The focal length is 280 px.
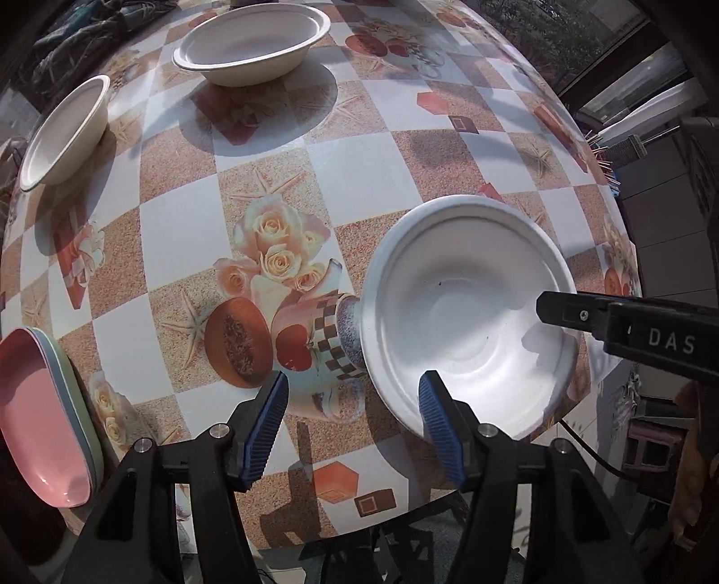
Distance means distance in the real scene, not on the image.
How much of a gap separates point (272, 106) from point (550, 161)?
246 millimetres

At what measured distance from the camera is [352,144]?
0.156m

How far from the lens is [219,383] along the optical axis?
13.3 centimetres

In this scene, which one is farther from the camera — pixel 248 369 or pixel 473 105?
pixel 473 105

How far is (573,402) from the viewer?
167mm

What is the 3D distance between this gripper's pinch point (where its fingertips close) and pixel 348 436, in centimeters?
3.7

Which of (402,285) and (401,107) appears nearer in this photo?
(402,285)

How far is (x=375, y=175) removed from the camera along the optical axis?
0.156m

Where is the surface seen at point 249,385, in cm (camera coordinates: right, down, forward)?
(-5.5, 4.2, 13.5)

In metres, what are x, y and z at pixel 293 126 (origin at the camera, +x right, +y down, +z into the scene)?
(-0.039, -0.119, 0.152)

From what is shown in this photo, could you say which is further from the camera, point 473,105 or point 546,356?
point 473,105

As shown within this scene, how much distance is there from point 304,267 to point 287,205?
1.52 inches

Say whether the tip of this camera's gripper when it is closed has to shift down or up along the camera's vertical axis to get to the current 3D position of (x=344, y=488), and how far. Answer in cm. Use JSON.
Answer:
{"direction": "down", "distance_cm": 7.1}

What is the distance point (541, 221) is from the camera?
0.173m

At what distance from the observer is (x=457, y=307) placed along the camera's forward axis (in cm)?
14.9

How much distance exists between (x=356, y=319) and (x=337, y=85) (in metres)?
0.175

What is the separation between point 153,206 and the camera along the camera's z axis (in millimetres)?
135

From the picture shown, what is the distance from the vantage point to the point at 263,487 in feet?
0.424

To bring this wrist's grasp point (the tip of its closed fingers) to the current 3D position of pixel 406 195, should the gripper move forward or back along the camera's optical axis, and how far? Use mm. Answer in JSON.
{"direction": "forward", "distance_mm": 27}

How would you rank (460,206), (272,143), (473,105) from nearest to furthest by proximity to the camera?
(460,206)
(272,143)
(473,105)

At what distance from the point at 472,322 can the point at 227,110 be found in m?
0.219

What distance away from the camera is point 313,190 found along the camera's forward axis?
150 millimetres

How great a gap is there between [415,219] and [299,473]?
0.483 feet

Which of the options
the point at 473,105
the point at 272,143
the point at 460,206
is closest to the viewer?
the point at 460,206

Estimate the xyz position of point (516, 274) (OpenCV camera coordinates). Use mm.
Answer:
(97, -19, 143)

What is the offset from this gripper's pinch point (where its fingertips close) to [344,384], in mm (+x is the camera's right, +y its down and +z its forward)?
(-4, 6, 12)

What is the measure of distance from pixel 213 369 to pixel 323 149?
5.75 inches
